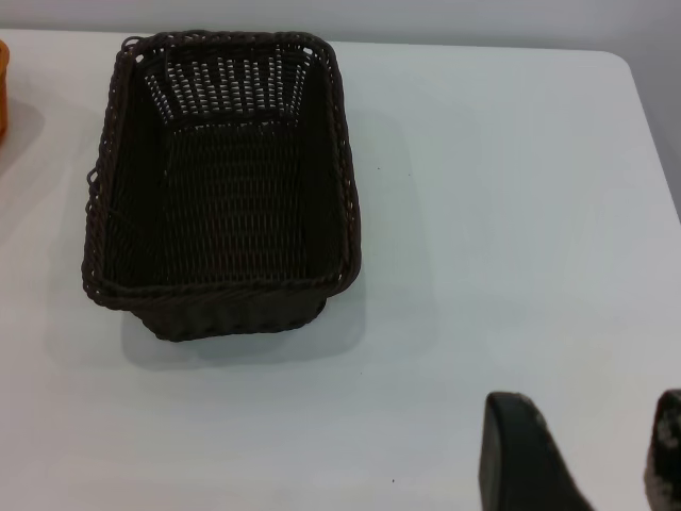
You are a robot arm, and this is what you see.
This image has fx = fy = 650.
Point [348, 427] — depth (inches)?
Approx. 19.4 inches
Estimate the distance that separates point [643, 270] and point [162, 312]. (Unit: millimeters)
Approx. 414 millimeters
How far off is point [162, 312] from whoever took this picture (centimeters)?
Approx. 46.3 centimeters
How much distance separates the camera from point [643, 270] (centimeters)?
Approx. 57.9 centimeters
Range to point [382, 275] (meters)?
Approx. 0.574 meters
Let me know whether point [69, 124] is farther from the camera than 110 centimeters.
No
